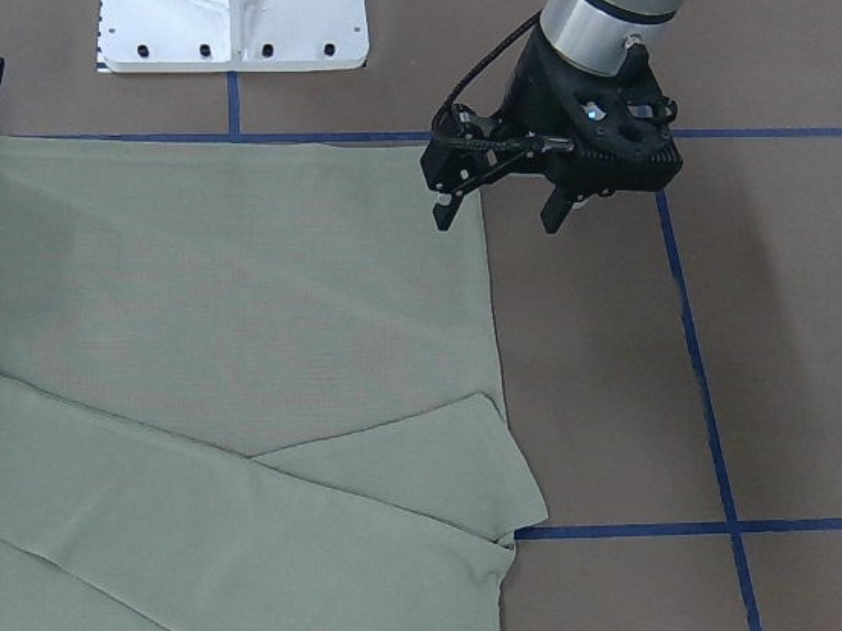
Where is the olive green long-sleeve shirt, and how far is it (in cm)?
(200, 511), 83.9 cm
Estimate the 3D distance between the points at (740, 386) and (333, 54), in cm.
49.5
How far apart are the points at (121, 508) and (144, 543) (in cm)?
3.3
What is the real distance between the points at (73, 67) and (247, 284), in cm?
29.9
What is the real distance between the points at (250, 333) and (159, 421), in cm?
11.3
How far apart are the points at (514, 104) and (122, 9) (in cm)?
52.6
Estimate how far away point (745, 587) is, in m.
0.842
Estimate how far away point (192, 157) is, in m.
0.979
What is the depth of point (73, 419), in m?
0.866
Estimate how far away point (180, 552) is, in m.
0.823
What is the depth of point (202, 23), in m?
1.039
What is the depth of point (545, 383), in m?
0.910
